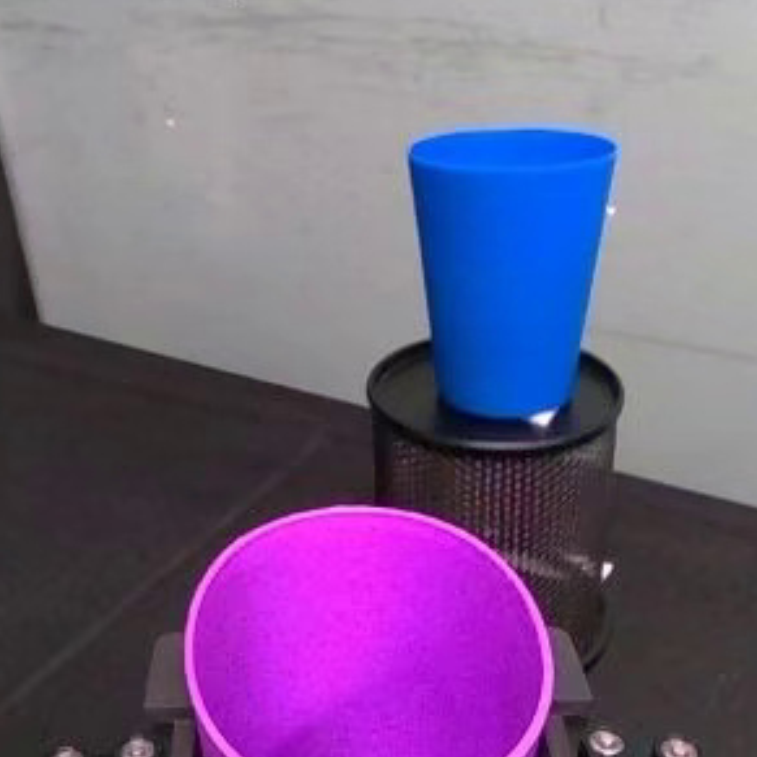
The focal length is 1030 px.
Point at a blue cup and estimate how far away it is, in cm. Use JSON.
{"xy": [511, 199], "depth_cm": 28.8}
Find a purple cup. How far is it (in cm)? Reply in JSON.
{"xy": [368, 651], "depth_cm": 17.2}
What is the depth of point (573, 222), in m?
0.292
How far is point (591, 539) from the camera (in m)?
0.337
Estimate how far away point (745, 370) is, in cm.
69.2
